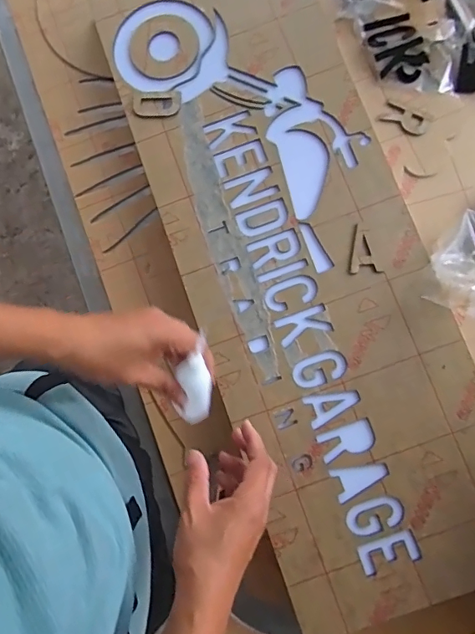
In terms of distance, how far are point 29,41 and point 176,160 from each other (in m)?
0.351

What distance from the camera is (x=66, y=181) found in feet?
2.294

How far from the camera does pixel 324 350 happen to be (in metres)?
0.586

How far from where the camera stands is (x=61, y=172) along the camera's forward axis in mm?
701

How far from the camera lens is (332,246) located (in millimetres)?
605

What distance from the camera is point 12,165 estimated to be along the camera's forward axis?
153.8 cm

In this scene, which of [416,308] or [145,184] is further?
[145,184]

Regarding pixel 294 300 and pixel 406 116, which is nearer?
pixel 294 300

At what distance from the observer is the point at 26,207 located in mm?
1496

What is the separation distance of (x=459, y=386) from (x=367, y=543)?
0.710 ft

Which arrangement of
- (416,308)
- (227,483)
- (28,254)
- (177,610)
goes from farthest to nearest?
(28,254) → (416,308) → (227,483) → (177,610)

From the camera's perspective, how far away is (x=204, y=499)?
0.427 metres

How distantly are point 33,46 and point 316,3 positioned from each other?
0.443 meters

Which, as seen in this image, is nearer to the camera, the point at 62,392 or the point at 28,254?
the point at 62,392

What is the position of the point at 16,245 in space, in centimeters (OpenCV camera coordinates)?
(-70.5, -22.8, 149.7)

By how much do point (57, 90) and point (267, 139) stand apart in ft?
1.119

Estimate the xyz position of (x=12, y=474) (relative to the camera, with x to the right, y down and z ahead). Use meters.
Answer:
(-0.149, 0.104, 0.311)

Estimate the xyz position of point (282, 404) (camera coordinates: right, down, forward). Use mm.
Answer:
(55, 108, 582)

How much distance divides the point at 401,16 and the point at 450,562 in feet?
2.396

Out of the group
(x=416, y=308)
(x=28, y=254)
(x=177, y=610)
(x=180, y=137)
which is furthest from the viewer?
(x=28, y=254)

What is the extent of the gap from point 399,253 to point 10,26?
71.0 centimetres

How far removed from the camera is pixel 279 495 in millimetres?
566

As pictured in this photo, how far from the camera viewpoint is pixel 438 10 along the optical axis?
2.205 feet
